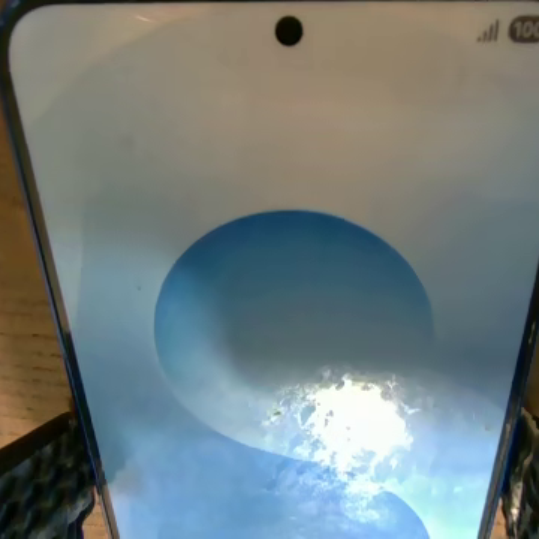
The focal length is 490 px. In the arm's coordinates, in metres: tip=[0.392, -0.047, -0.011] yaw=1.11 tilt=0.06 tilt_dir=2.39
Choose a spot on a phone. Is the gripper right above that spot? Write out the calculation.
Phone: pixel (297, 225)
Where the gripper would land: (295, 442)
Offset right in the image ≈ 0.000 m
Offset up in the image ≈ 0.048 m
Image right, in the arm's axes = (cos(yaw), sin(yaw)) = (cos(1.11), sin(1.11)) = (0.445, 0.896)
Image up, in the arm's axes = (-sin(yaw), cos(yaw)) = (-0.896, 0.445)
Move = offset right · image right + offset up · image up = 0.000 · (0.445, 0.896) + 0.048 · (-0.896, 0.445) = (-0.043, 0.021) m
New position = tip + move = (0.392, -0.047) + (-0.043, 0.021) = (0.349, -0.026) m
Distance to move = √((-0.043)² + 0.021²) = 0.048 m
Lined up (within 0.02 m)? 0.048 ≥ 0.02, so no
